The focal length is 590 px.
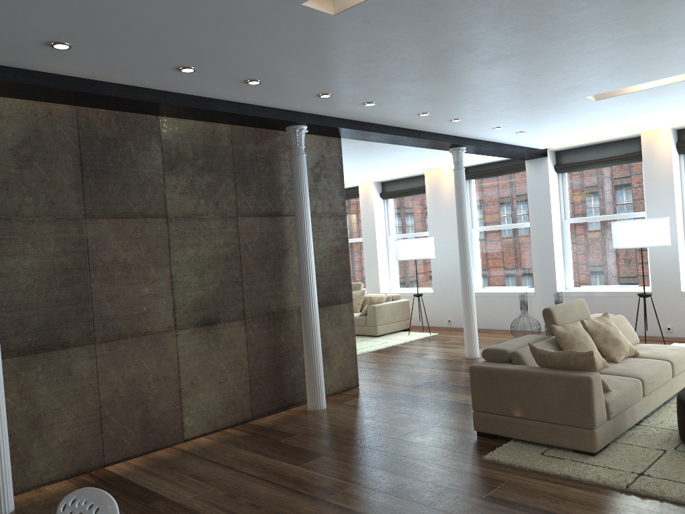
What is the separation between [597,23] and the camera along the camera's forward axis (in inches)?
157

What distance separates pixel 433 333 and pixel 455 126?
445 centimetres

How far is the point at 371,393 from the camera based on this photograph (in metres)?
6.55

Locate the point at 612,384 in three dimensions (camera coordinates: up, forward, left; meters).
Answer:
(-1.01, 4.69, -2.13)

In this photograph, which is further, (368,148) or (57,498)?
(368,148)

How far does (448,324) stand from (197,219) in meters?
6.89

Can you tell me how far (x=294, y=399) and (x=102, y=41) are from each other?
12.8 ft

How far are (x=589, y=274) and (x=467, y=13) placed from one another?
7.06m

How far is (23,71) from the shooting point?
4.06 metres

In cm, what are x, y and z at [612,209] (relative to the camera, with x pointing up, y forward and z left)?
(75, 939, -427)

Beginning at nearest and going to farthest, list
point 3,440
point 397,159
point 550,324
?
point 3,440 → point 550,324 → point 397,159

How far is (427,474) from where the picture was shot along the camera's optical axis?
412cm

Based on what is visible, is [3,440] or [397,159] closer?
[3,440]

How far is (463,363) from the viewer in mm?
7858

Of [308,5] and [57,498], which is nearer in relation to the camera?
[308,5]

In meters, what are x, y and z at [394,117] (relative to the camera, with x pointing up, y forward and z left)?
(1.51, 6.42, -0.56)

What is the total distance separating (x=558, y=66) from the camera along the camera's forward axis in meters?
4.95

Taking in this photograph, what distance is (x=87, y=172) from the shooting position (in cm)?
477

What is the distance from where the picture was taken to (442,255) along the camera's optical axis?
11263 millimetres

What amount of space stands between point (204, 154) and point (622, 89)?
430 cm

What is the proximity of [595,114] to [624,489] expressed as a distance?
4.82 meters

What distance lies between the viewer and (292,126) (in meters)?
5.98

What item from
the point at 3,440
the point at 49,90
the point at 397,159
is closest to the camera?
the point at 3,440
